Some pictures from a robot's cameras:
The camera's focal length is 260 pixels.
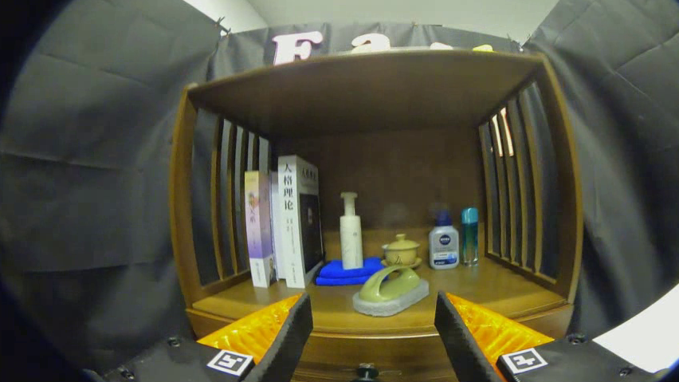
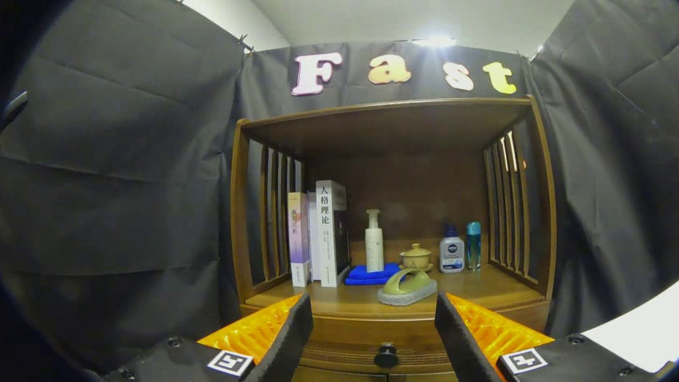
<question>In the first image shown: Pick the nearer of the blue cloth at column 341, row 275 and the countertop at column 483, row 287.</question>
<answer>The countertop.</answer>
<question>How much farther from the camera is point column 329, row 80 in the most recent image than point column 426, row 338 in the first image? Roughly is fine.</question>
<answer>42 in.</answer>
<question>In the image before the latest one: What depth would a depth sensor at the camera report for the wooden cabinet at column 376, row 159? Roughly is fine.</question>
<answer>24 in.</answer>
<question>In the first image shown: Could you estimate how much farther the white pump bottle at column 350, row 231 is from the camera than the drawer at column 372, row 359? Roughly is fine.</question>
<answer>10 in.</answer>
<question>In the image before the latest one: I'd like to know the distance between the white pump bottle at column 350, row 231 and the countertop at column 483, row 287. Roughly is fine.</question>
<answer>11 in.</answer>
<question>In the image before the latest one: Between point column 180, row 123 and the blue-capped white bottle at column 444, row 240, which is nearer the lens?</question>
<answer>Point column 180, row 123.</answer>
